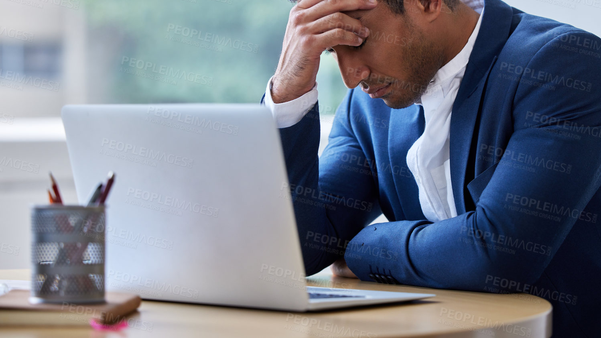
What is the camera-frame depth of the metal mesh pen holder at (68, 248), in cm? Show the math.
Opposite edges: (68, 205), (68, 303)
True span across the view ~ 10.2 cm
Apparent span = 303 - 205 = 98 px
Focal length ~ 1820 px
Distance from the camera = focal length * true span / apparent span = 1820 * 10.2 / 98 = 189.4 cm
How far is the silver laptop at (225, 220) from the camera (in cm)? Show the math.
Opposite edges: (62, 111), (432, 295)
True span across the view ~ 43.9 cm
Apparent span = sqrt((432 - 62)**2 + (295 - 111)**2) = 413 px
Distance from the camera = focal length * true span / apparent span = 1820 * 43.9 / 413 = 193.5 cm
